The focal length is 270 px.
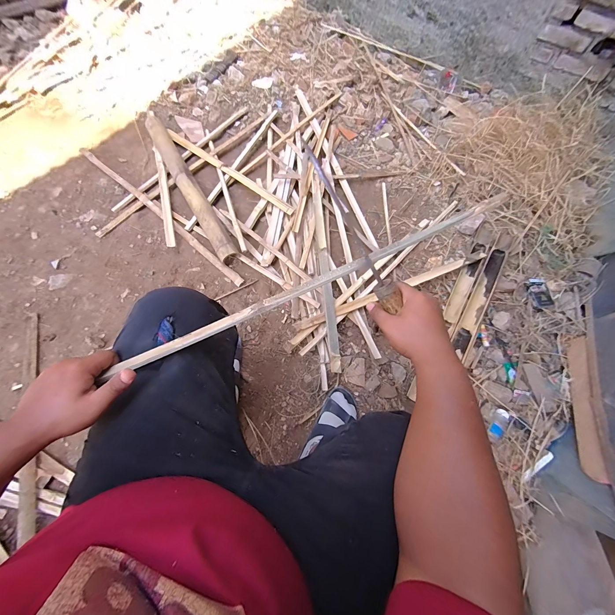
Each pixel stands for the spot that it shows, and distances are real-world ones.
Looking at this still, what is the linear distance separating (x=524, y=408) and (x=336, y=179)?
1.027 m

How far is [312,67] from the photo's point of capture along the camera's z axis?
4.648 ft

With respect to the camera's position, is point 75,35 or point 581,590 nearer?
point 581,590

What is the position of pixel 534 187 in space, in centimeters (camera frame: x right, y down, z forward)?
(92.8, -49.3, 112.4)

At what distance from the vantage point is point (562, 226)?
107.7cm

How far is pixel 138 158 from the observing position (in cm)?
114.7

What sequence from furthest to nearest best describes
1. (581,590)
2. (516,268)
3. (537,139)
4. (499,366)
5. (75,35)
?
(75,35), (537,139), (516,268), (499,366), (581,590)

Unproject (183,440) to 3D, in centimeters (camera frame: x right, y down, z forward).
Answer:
(-17.4, 18.7, 38.7)

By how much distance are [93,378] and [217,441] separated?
0.615ft

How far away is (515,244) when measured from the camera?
1.037 m

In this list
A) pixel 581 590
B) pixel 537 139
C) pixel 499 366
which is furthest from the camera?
pixel 537 139

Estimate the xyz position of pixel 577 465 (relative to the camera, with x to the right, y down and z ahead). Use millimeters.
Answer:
(691, 406, 704)

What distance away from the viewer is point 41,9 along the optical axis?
5.035ft

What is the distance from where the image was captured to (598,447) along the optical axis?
68.4 cm

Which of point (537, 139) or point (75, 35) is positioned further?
point (75, 35)

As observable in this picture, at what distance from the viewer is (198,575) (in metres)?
0.246

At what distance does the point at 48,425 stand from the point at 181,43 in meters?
2.016

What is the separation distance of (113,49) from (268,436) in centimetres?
206.2

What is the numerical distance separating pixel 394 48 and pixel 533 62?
0.718 meters

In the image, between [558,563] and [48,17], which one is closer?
[558,563]

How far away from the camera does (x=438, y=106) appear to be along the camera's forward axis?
54.48 inches

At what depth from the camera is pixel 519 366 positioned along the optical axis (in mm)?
857

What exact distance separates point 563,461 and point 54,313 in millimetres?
1514
